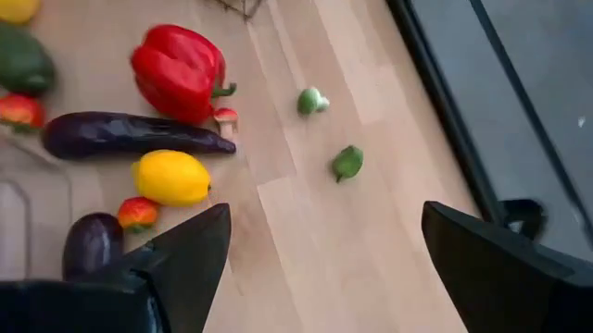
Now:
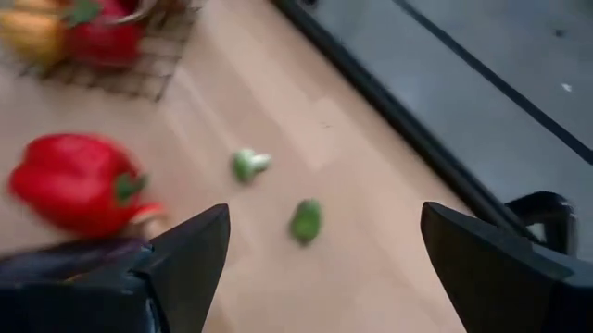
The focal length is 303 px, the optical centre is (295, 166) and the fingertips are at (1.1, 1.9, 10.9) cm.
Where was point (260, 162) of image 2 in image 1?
[324, 104]
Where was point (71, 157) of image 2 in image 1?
[186, 51]
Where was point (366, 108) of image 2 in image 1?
[419, 87]
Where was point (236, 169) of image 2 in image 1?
[300, 104]
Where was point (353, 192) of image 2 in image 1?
[388, 152]
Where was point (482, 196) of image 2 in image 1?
[485, 188]
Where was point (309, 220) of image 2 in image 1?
[350, 163]
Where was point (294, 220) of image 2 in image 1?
[336, 160]
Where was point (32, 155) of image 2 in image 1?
[152, 39]
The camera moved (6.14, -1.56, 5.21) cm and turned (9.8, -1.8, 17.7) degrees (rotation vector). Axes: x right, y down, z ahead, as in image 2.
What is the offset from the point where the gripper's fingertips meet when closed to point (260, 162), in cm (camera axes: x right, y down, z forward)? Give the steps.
In image 1: (324, 104)
Lens distortion: small
With the camera's turn undone = (324, 104) rotated by (-9.8, 1.8, -17.7) degrees = (321, 149)
Shift in x = 321 - 260 = 61 px
Pixels from centre = 321 - 295 = 26 px
Depth = (focal length * move right - pixels from centre * move ahead) / shift = (303 * 6.14 - 26 * 5.21) / 61 = (1860.42 - 135.46) / 61 = 1724.96 / 61 = 28.3 cm
Right of the camera = (x - centre x) * depth / focal length = (260 - 295) * 28.3 / 303 = -3.3 cm
Down from the camera = (y - centre y) * depth / focal length = (162 - 166) * 28.3 / 303 = -0.4 cm
From the fingertips = (right, down, depth) - fingertips = (-3.3, -0.4, 28.3) - (1.1, 1.9, 10.9) = (-4.4, -2.3, 17.4) cm
Between the fingers? no
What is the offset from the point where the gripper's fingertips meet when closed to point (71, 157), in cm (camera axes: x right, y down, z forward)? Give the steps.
In image 1: (186, 51)
Lens distortion: small
With the camera's turn undone = (186, 51) rotated by (-9.8, 1.8, -17.7) degrees = (180, 142)
Shift in x = 180 - 71 = 109 px
Pixels from centre = 180 - 295 = -115 px
Depth = (focal length * move right - pixels from centre * move ahead) / shift = (303 * 6.14 - (-115) * 5.21) / 109 = (1860.42 - (-599.15)) / 109 = 2459.57 / 109 = 22.6 cm
Right of the camera ≈ -17.0 cm
Down from the camera ≈ -0.7 cm
From the fingertips = (right, down, depth) - fingertips = (-17.0, -0.7, 22.6) - (1.1, 1.9, 10.9) = (-18.1, -2.6, 11.7) cm
Between the fingers? no
